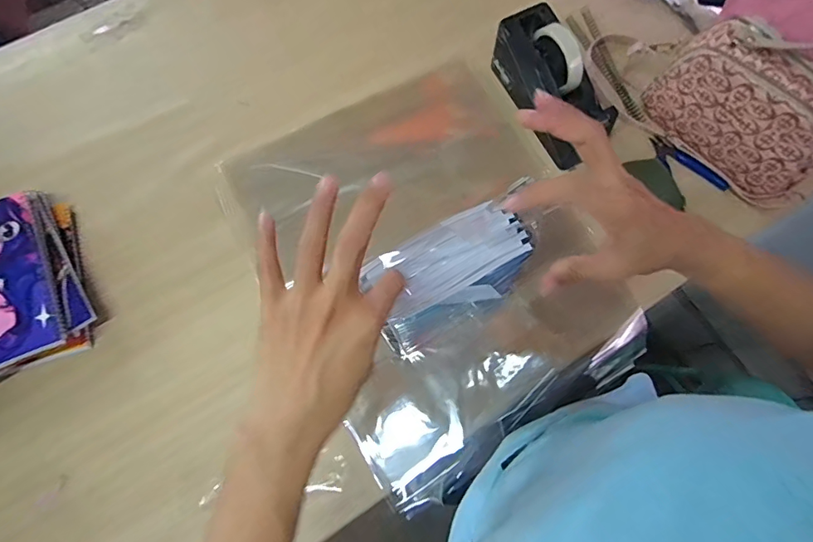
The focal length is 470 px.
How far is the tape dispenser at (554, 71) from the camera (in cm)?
63.9
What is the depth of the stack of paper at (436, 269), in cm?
42.2
